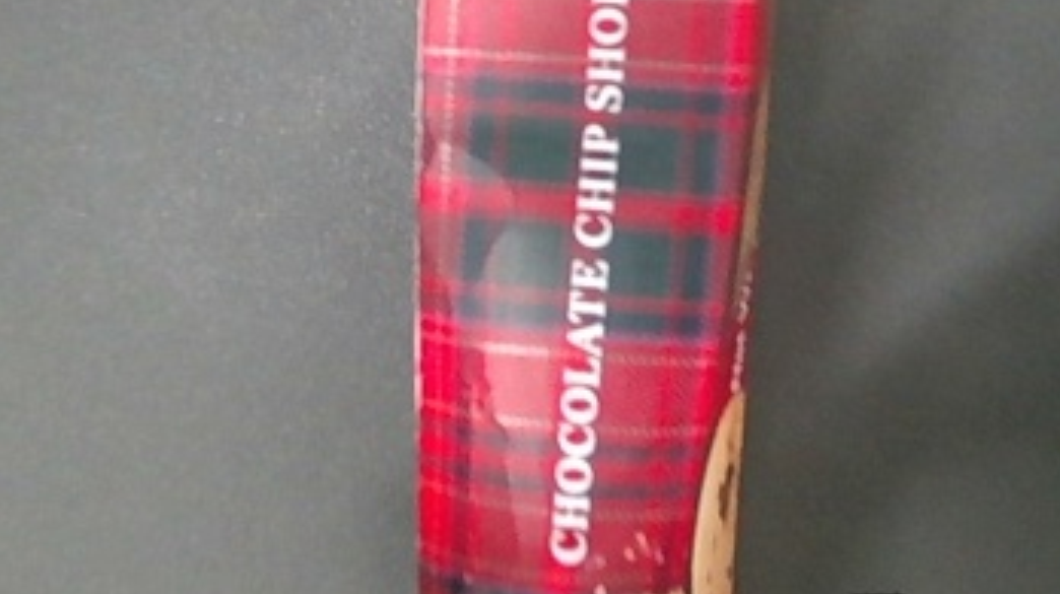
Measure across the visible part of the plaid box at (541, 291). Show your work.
Real size ≈ 4.0 cm
Edges: (419, 287), (744, 298)
Size in the image = √((744 − 419)² + (298 − 287)²) = 325 px
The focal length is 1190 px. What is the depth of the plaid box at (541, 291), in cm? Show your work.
Depth = focal length × real size / size in the image = 1190 × 4.0 / 325 = 14.6 cm
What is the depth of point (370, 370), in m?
0.236
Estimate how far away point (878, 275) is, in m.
0.220
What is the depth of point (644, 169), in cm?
13.5
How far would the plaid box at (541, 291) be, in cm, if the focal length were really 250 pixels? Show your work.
Depth = focal length × real size / size in the image = 250 × 4.0 / 325 = 3.1 cm
